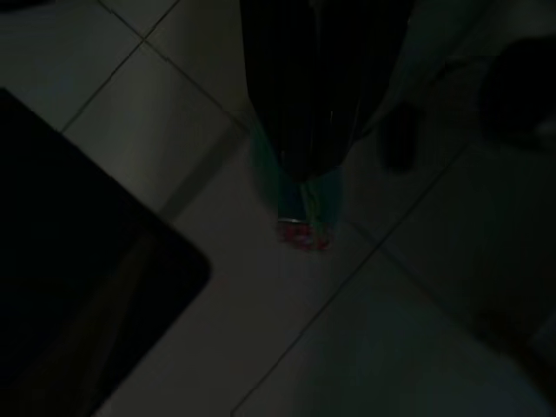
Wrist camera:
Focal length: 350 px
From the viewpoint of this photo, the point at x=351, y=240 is sixty-seven centimetres away.
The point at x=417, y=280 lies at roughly sixty-nine centimetres from the camera.
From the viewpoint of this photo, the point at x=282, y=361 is seventy-one centimetres away.
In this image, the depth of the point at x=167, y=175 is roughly sixty-six centimetres.
